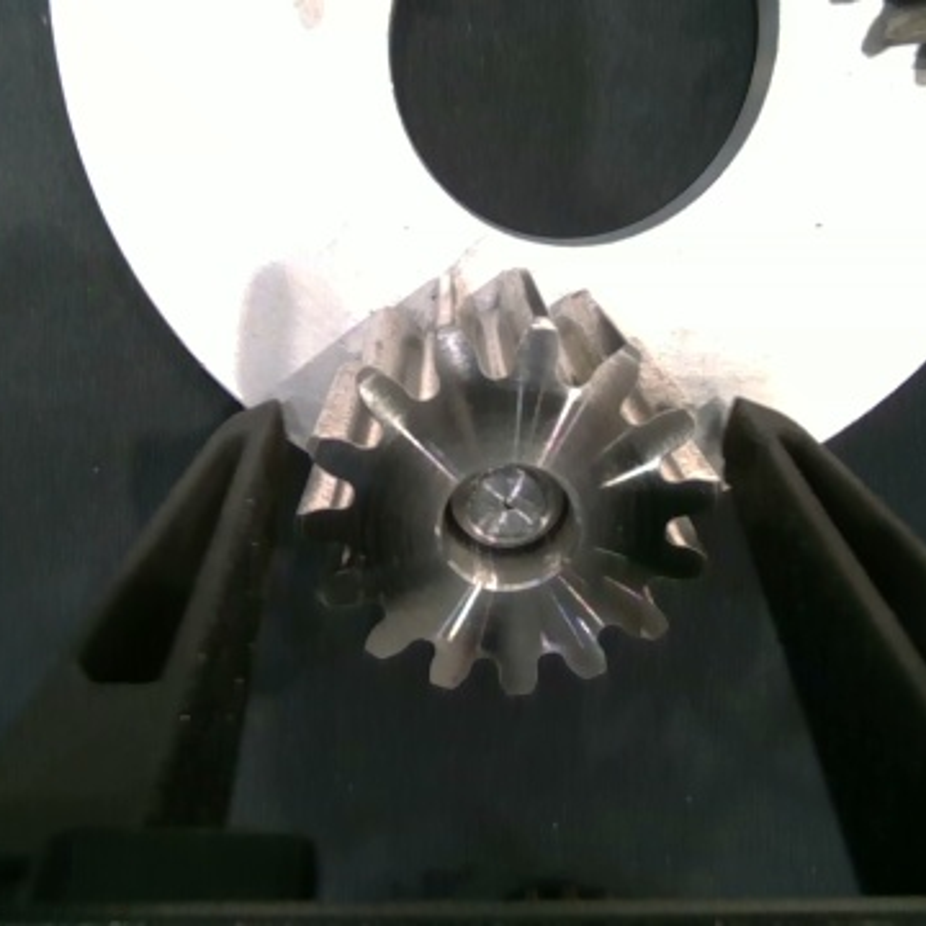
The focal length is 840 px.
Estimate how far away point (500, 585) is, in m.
0.106
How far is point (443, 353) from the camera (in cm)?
10.2
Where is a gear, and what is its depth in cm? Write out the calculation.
Position in the image: (513, 523)
Edges: (438, 681), (585, 297)
Size in pixels = √((585 − 438)² + (681 − 297)²) = 411 px
True size ≈ 5.6 cm
Distance from the camera = focal length × true size / size in pixels = 840 × 5.6 / 411 = 11.4 cm
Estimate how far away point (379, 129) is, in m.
0.115
